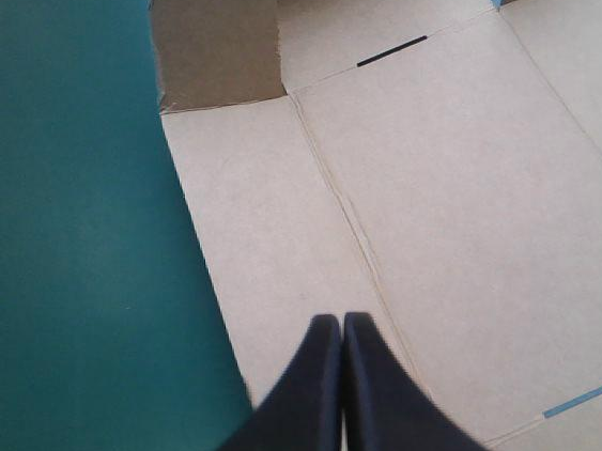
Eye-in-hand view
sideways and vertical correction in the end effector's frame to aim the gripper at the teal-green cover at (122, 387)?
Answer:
Left 13.9 centimetres, then down 15.5 centimetres
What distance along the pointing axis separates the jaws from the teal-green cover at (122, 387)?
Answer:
18.3 centimetres
